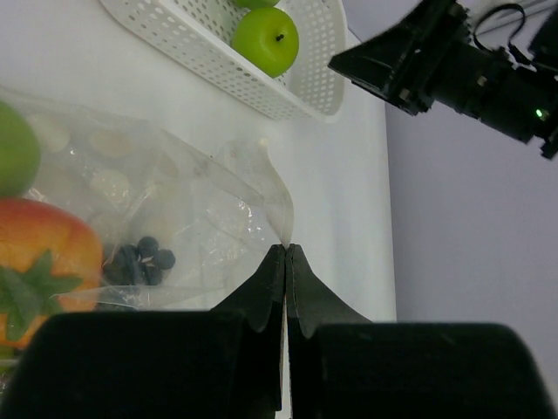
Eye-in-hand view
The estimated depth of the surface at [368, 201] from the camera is 71.1 cm.
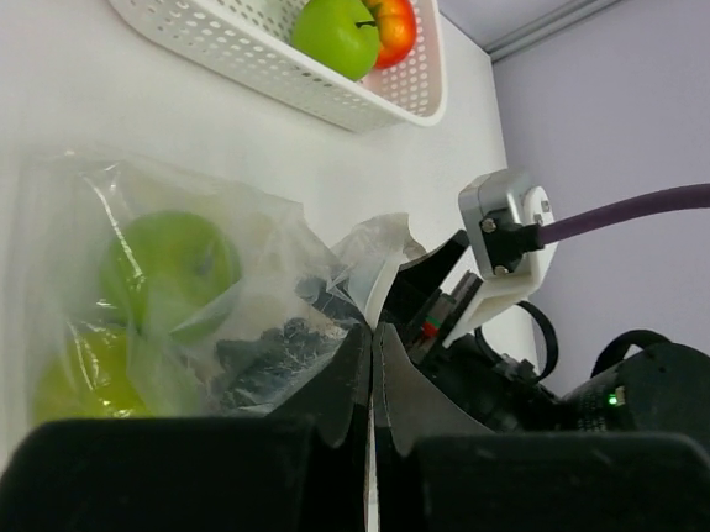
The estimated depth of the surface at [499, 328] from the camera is 68.7 cm.
